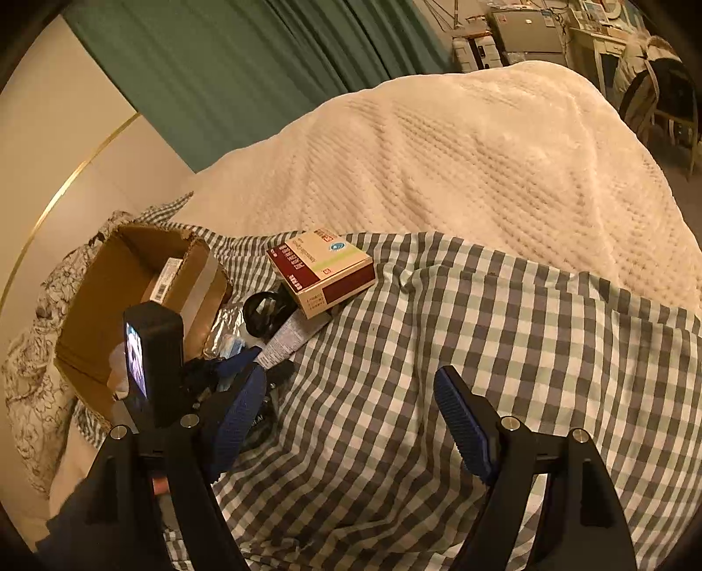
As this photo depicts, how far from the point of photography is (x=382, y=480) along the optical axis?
6.62 inches

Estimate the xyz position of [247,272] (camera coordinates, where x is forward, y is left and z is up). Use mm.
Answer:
(408, 164, 34)

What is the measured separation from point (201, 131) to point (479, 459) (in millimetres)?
1539

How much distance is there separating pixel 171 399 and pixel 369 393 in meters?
0.148

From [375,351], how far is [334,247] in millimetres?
108

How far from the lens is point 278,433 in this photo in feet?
0.752

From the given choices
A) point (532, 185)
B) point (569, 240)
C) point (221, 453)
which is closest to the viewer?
point (221, 453)

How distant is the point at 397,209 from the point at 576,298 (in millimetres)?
204

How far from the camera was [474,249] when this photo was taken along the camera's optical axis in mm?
196

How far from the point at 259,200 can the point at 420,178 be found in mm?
341

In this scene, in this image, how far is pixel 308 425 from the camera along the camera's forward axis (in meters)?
0.212

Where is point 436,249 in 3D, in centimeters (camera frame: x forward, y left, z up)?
(21.7, -7.2, 3.7)

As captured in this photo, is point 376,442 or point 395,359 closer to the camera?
point 376,442

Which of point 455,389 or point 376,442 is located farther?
point 376,442

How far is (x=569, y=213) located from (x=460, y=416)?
209 millimetres

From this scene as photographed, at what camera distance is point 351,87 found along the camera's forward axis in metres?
1.878

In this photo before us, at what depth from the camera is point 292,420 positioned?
22.4 centimetres

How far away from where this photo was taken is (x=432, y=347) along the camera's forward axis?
0.579 feet

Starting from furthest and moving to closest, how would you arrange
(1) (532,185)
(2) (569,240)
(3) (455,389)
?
(1) (532,185) → (2) (569,240) → (3) (455,389)

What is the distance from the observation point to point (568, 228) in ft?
0.546

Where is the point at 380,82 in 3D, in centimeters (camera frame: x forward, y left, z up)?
(177.4, -25.0, 179.1)

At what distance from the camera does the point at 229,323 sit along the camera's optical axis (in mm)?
349

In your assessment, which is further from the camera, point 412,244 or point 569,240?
point 412,244
